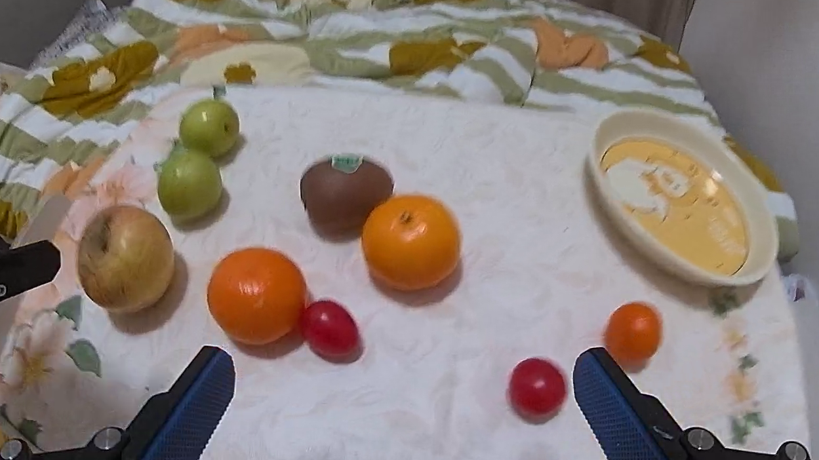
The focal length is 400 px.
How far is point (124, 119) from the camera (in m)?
0.68
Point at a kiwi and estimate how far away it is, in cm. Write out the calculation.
Position in the image: (340, 189)
Opposite edges: (311, 222), (370, 160)
Size in pixels = sqrt((370 - 311)**2 + (222 - 160)**2) = 86 px
Actual size ~ 5.7 cm
Depth = focal length * actual size / size in pixels = 400 * 5.7 / 86 = 26.5 cm
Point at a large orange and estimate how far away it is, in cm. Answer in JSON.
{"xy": [256, 289], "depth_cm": 20.1}
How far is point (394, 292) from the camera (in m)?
0.25
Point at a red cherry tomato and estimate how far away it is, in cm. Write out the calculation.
Position in the image: (329, 327)
Opposite edges: (313, 303), (348, 360)
Size in pixels = sqrt((348 - 313)**2 + (360 - 303)**2) = 67 px
Actual size ~ 3.7 cm
Depth = focal length * actual size / size in pixels = 400 * 3.7 / 67 = 22.1 cm
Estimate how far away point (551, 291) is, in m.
0.25
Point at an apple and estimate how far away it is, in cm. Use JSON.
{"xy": [209, 126], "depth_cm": 29.4}
